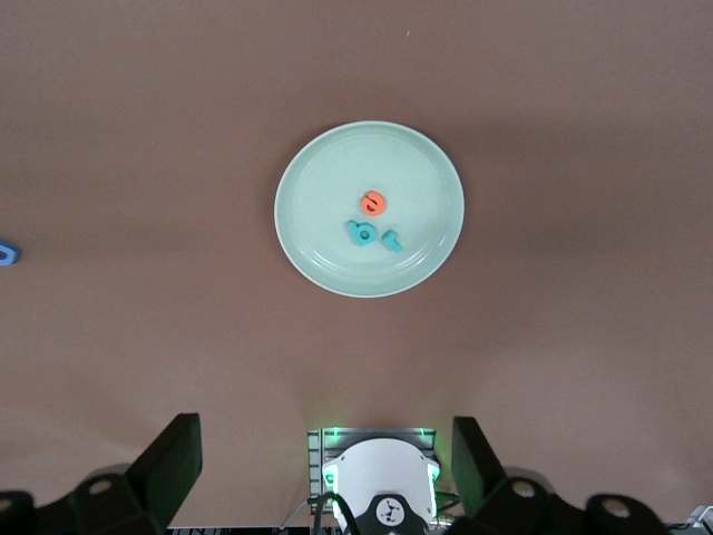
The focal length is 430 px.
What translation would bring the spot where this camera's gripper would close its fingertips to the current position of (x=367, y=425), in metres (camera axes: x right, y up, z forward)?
(0.023, -0.177, 0.489)

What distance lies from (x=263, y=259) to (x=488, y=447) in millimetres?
410

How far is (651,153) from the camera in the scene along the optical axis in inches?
17.74

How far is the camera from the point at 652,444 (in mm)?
696

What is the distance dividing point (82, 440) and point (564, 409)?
734 mm

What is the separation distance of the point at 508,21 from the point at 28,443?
0.845 m

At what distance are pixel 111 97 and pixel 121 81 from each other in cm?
1.9

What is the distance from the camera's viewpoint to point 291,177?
0.434 m

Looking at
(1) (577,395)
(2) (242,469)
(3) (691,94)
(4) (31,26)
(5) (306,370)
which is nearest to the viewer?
(4) (31,26)

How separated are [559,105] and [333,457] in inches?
23.17

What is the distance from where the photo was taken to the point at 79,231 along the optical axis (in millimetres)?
478

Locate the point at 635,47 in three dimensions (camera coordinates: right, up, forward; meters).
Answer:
(0.258, 0.207, 0.399)

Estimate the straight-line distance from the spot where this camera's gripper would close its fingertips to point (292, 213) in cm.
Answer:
32.7

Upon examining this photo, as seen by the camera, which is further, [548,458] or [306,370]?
[548,458]

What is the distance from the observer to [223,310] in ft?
1.764

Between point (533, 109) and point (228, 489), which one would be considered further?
point (228, 489)

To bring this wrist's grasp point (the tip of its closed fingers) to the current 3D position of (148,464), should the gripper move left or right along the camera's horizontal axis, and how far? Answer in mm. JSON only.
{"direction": "left", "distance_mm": 45}

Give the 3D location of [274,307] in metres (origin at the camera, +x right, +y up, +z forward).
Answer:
(-0.105, -0.047, 0.538)

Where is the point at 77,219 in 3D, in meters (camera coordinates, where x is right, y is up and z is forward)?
(-0.310, 0.055, 0.470)

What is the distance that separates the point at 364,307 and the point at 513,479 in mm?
432

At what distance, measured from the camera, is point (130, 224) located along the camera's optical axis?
0.476m

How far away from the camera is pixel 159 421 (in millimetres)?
636

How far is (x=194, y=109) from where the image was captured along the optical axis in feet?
1.365

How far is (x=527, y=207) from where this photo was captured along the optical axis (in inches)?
18.84

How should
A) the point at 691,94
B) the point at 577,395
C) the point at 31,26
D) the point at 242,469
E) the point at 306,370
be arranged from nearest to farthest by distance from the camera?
1. the point at 31,26
2. the point at 691,94
3. the point at 306,370
4. the point at 577,395
5. the point at 242,469

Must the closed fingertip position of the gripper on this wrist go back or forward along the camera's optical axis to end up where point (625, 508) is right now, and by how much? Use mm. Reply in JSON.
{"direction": "back", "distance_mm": 69}

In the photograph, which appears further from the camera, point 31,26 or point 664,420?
point 664,420
